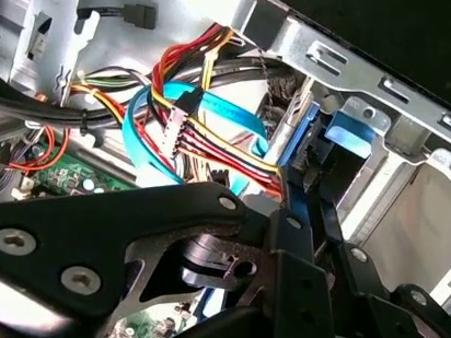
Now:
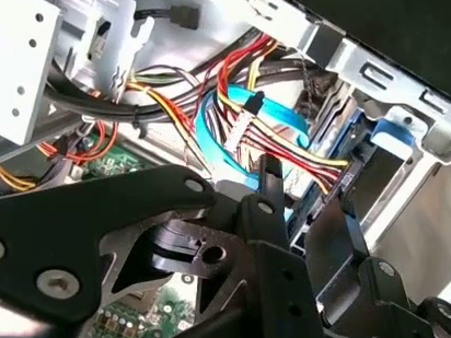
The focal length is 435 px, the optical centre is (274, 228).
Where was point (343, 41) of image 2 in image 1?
[287, 18]
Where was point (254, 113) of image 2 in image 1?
[188, 111]
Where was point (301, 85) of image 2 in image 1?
[265, 88]
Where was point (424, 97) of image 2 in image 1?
[383, 84]
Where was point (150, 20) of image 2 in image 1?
[95, 15]
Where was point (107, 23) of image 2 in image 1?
[50, 19]
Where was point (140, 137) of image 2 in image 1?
[96, 145]
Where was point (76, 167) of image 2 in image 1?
[26, 179]
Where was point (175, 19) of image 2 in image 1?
[130, 18]
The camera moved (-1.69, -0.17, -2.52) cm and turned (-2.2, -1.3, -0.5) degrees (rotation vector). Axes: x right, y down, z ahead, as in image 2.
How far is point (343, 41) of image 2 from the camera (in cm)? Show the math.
Match in image 1: (287, 18)
Lens distortion: small
Without the rotation = (287, 18) rotated by (2.2, 1.3, 0.5) degrees = (299, -3)
Disparity in x = 299 - 343 = -44 px
Pixels from centre = 299 - 274 = 25 px
Depth = (focal length × move right - pixels from centre × move ahead) / disparity = (435 × (-1.69) - 25 × (-2.52)) / (-44) = (-735.15 - (-63)) / (-44) = -672.15 / (-44) = 15.3 cm
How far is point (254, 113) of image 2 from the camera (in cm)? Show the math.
Match in image 1: (188, 111)
Lens distortion: small
Without the rotation = (188, 111) rotated by (2.2, 1.3, 0.5) degrees = (198, 93)
Disparity in x = 198 - 254 = -56 px
Pixels from centre = 198 - 274 = -76 px
Depth = (focal length × move right - pixels from centre × move ahead) / disparity = (435 × (-1.69) - (-76) × (-2.52)) / (-56) = (-735.15 - 191.52) / (-56) = -926.67 / (-56) = 16.5 cm
